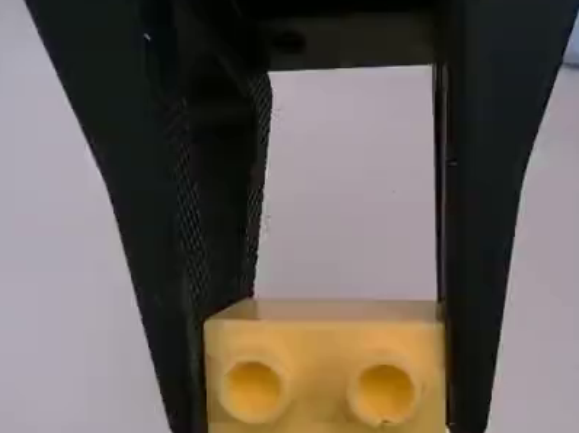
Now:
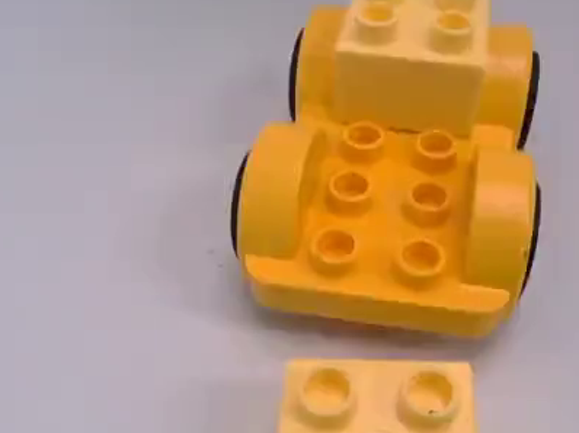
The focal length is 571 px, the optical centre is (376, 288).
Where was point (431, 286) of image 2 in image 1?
out of view
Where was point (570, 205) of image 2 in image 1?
out of view
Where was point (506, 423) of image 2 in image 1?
out of view
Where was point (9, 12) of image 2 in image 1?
[120, 346]
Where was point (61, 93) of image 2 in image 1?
out of view
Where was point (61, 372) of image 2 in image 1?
out of view
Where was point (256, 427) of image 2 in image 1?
out of view
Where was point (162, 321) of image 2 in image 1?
out of view
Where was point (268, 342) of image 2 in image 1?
out of view
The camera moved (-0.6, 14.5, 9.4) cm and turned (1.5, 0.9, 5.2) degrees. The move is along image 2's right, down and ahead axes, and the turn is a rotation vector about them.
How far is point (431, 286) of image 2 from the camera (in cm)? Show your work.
In image 1: out of view, so can't triangulate
Depth: about 10.5 cm
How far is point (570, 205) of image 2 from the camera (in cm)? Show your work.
In image 1: out of view, so can't triangulate
Depth: about 14.7 cm
